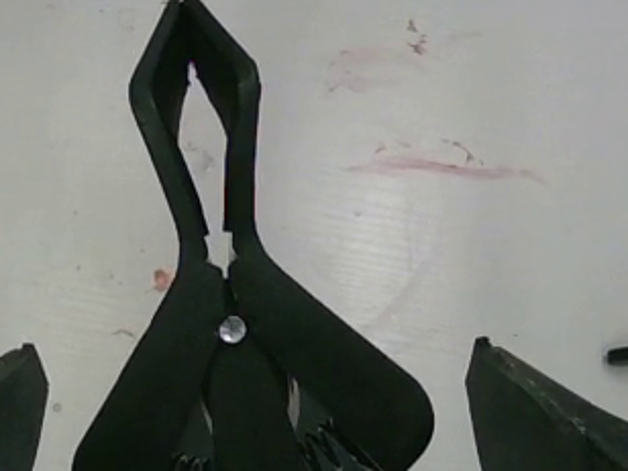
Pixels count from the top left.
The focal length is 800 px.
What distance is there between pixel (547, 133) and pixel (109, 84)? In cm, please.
~26.2 centimeters.
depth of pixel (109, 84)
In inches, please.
~18.8 inches.
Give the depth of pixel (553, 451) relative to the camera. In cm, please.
~10.4 centimeters.
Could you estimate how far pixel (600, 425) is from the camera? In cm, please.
~10.3 centimeters.
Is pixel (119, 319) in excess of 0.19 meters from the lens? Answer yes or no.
Yes.
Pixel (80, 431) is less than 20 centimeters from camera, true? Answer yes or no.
No.
